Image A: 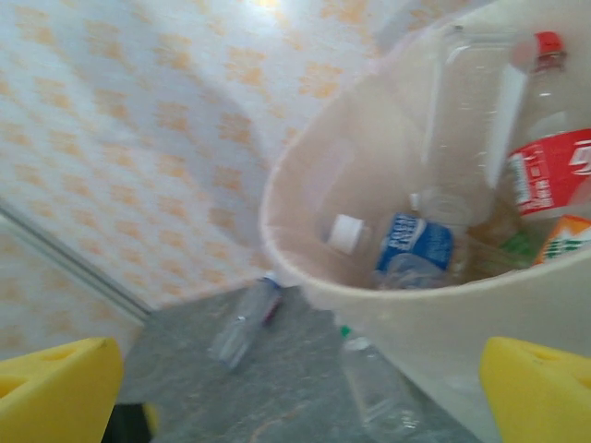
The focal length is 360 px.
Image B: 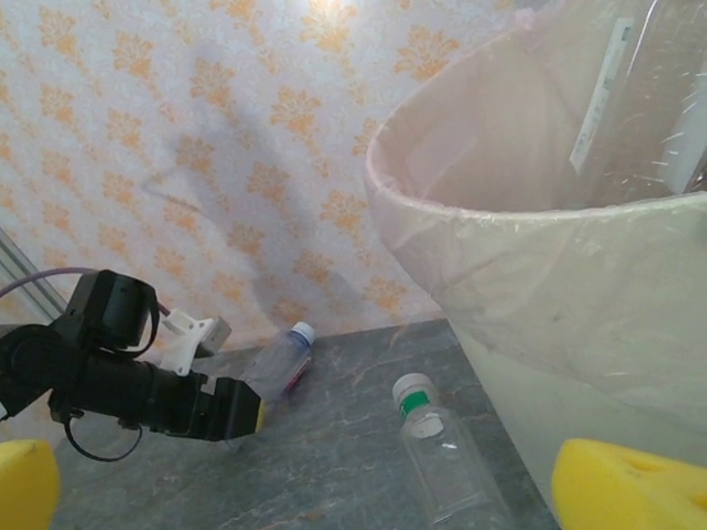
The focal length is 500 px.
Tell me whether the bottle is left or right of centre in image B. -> right
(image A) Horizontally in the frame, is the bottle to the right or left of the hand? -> right
